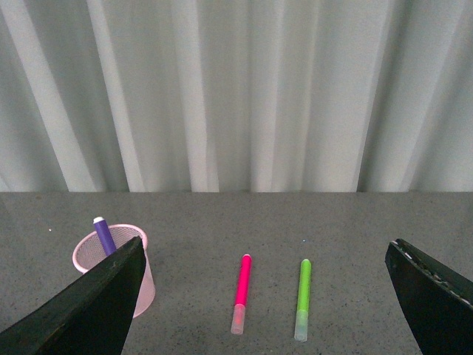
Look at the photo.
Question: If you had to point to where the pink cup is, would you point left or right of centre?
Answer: Left.

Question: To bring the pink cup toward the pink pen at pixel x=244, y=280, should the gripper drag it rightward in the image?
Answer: Yes.

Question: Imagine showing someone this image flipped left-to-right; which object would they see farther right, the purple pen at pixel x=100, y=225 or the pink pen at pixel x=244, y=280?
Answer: The purple pen.

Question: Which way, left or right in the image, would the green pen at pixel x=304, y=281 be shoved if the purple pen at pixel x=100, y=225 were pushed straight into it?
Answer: Right.

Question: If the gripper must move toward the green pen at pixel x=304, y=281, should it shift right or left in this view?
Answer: Right.

